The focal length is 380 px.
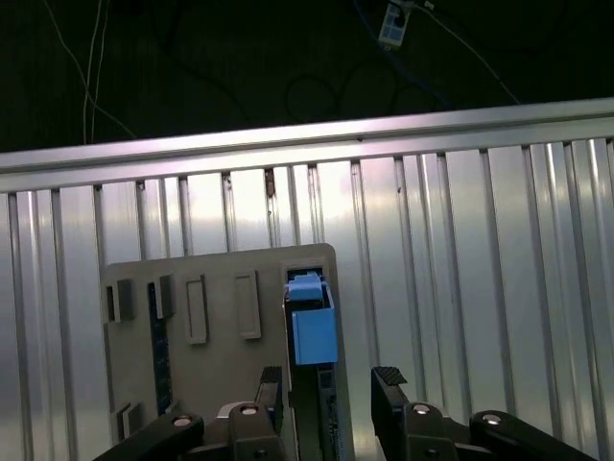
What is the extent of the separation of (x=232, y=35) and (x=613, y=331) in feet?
4.016

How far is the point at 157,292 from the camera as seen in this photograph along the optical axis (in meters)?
0.315

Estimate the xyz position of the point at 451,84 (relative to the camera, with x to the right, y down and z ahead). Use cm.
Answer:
(46.2, -47.5, 119.1)

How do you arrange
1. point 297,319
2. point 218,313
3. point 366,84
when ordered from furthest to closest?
point 366,84, point 218,313, point 297,319

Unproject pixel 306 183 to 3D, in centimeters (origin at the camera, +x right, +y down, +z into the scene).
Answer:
(0.2, -4.7, 35.1)

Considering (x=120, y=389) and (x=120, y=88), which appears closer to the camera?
(x=120, y=389)

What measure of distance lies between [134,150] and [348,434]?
1.060 feet

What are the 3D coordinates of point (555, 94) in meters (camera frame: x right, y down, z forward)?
(0.795, -0.444, 1.192)

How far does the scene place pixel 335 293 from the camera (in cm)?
34.2

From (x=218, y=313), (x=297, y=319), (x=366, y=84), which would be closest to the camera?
(x=297, y=319)

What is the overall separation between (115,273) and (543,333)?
39.2 cm

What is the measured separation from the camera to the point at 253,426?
0.339 feet

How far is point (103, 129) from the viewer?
47.06 inches

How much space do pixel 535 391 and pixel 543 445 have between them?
11.76 inches

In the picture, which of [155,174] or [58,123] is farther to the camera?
[58,123]

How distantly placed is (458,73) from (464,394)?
1124mm

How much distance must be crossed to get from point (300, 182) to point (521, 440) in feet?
0.912

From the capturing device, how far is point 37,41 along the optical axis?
1.210 meters

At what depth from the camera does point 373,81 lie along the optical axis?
118.9 cm

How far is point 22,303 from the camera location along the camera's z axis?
348mm

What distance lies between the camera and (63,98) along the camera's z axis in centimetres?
120.2

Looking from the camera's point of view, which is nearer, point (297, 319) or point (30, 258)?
point (297, 319)

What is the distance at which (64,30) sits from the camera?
120.9 cm
